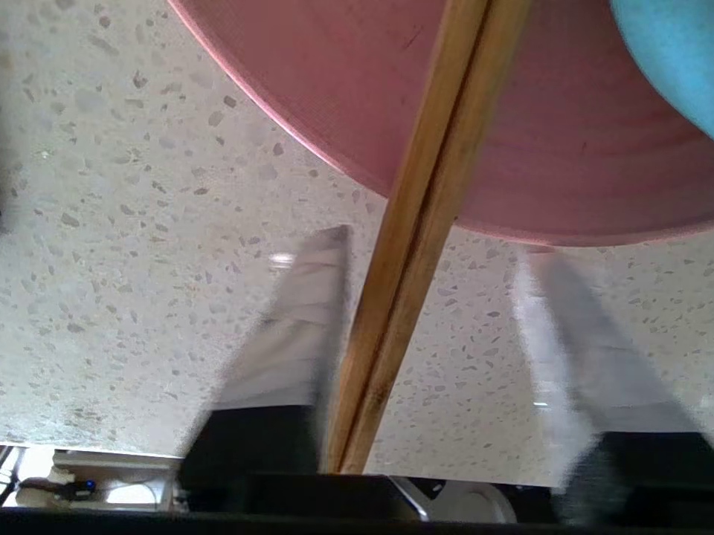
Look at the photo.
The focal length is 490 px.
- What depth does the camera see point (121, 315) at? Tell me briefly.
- The z-distance from the camera to point (121, 315) is 6.4 inches.
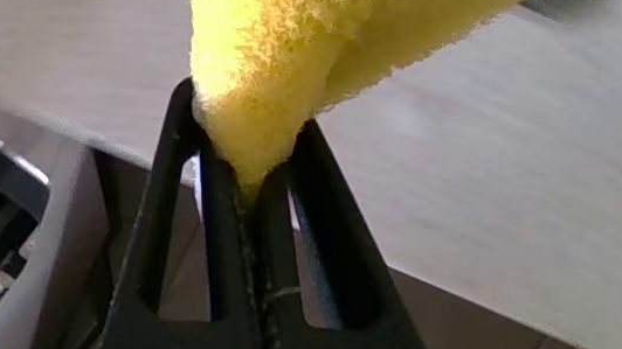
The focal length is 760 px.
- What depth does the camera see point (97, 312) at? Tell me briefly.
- The z-distance from the camera to point (97, 312) is 43.0 inches.
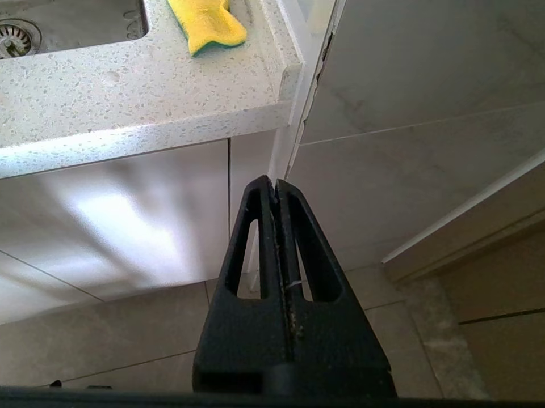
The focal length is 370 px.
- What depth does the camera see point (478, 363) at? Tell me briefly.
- The z-distance from the camera to point (478, 363) is 43.6 inches.
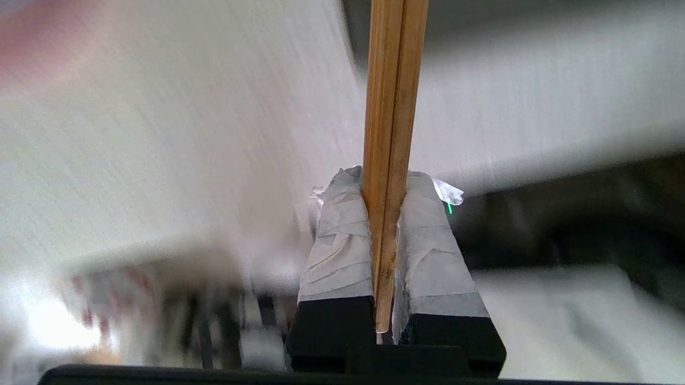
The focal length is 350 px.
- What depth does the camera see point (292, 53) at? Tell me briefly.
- The z-distance from the camera to point (292, 53) is 8.2 inches.
